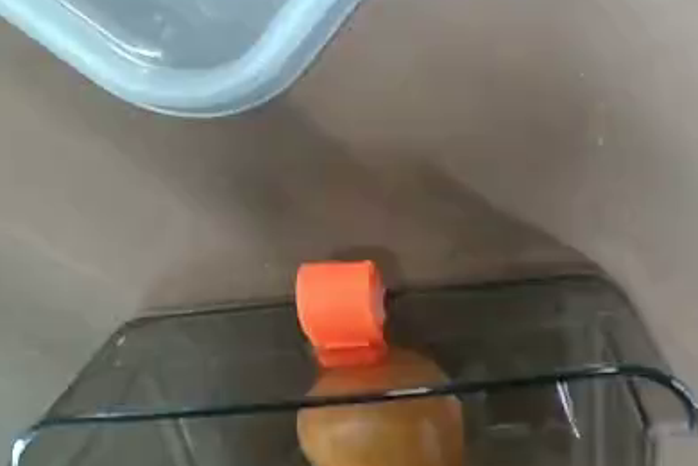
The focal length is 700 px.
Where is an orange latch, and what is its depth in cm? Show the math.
Pixel: (340, 303)
Endpoints: (340, 262), (340, 366)
Size in the image = 366 - 262 = 104 px
Real size ≈ 2.1 cm
Depth = focal length * real size / size in the image = 700 * 2.1 / 104 = 14.1 cm
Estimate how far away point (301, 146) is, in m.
0.149
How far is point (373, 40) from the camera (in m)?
0.138
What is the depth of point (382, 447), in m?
0.143
